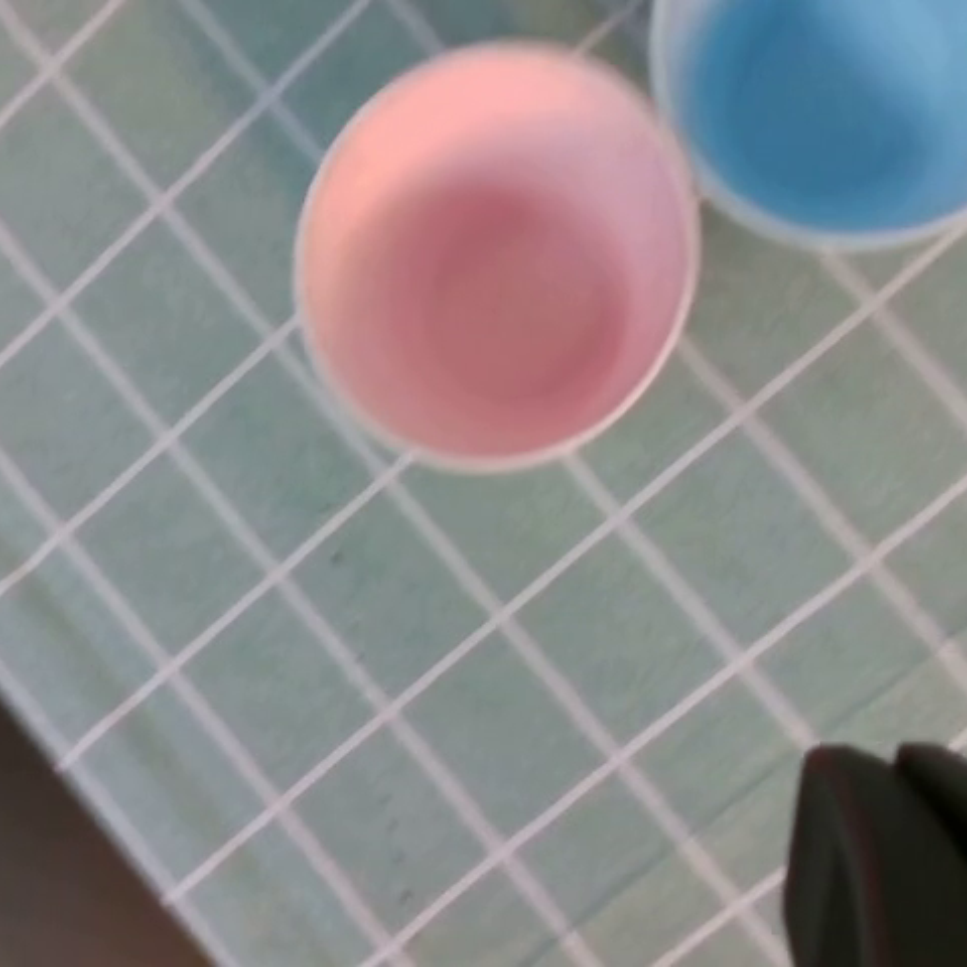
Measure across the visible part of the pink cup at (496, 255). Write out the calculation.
True size ≈ 8.1 cm
Edges: (356, 411), (639, 97)
Apparent size = sqrt((639 - 356)^2 + (411 - 97)^2) = 423 px
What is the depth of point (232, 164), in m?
0.34
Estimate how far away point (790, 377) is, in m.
0.32
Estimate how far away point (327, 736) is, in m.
0.34
